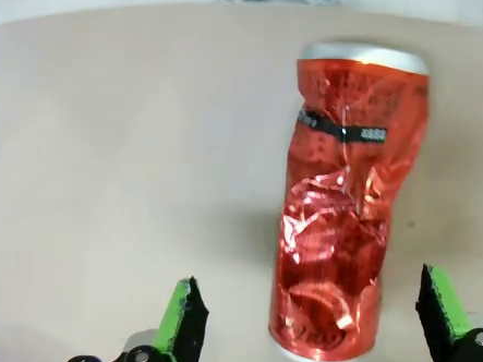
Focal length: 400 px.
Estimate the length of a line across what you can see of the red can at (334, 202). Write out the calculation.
Real size ≈ 3.9 cm
Edge pixels: (285, 197), (391, 209)
Size in the image = √((391 − 285)² + (209 − 197)²) = 107 px
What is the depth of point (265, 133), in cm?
18.6
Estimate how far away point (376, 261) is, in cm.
14.6
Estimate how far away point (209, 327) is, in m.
0.219
